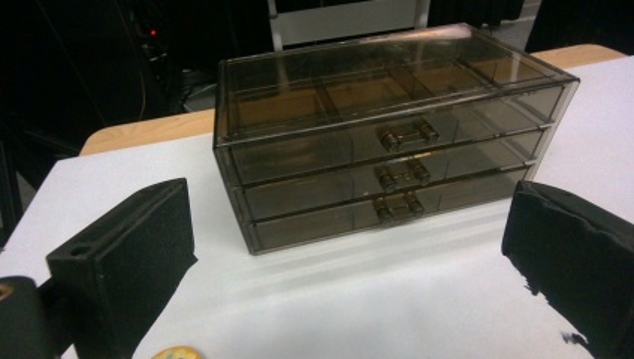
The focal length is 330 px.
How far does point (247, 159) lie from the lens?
7.61 inches

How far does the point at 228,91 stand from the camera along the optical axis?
24.0cm

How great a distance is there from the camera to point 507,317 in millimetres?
201

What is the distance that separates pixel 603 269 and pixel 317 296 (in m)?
0.180

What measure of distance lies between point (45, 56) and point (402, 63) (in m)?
1.248

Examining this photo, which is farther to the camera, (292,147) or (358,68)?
(358,68)

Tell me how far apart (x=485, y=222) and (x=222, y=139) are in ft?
0.685

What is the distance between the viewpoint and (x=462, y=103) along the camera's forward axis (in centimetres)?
20.2

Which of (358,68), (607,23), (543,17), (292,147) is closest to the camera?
(292,147)

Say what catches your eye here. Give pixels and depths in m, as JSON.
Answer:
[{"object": "box", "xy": [389, 135], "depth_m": 0.203}]

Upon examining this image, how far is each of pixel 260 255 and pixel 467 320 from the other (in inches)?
5.85

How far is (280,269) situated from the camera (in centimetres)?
23.9

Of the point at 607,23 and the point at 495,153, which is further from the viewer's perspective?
the point at 607,23

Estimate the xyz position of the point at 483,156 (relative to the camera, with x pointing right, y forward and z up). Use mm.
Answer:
(122, 237, 17)

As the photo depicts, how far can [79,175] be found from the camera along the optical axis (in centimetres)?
34.4

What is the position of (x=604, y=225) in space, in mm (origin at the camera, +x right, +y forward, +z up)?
(56, 63, -9)

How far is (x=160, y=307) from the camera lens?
75mm

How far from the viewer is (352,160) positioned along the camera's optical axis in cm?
21.2
